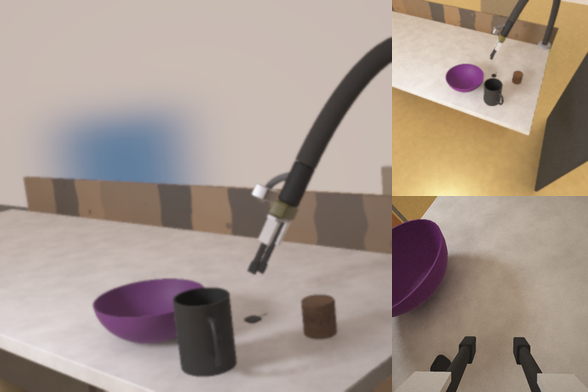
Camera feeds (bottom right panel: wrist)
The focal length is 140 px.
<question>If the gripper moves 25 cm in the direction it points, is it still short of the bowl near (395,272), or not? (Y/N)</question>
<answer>N</answer>
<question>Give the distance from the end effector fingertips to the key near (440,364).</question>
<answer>roughly 10.9 cm</answer>
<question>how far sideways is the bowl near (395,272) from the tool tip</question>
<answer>21.5 cm left</answer>
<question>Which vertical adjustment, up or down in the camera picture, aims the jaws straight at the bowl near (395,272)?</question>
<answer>up</answer>
